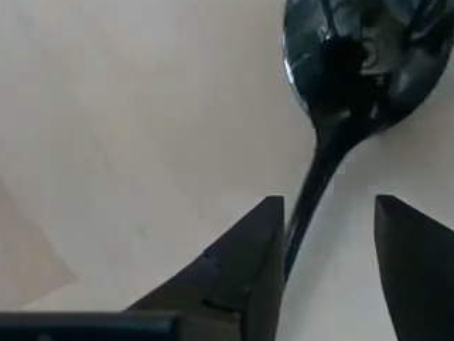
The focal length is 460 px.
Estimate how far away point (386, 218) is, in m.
0.093
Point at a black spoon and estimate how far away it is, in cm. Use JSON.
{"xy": [367, 14], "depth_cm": 10.7}
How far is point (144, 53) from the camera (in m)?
0.110
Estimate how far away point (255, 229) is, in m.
0.085
